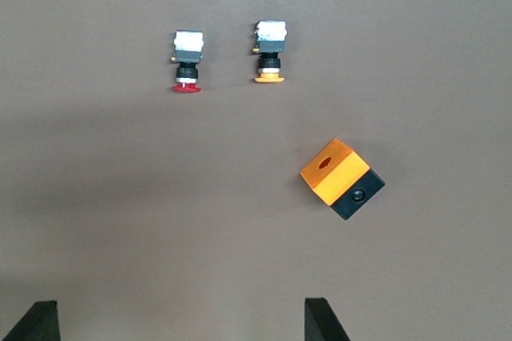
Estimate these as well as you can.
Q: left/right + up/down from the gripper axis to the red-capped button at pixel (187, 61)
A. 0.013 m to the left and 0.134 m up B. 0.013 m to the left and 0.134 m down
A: A
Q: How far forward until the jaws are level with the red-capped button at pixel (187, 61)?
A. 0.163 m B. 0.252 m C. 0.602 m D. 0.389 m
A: D
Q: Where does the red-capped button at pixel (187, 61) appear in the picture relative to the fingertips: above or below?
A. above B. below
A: A
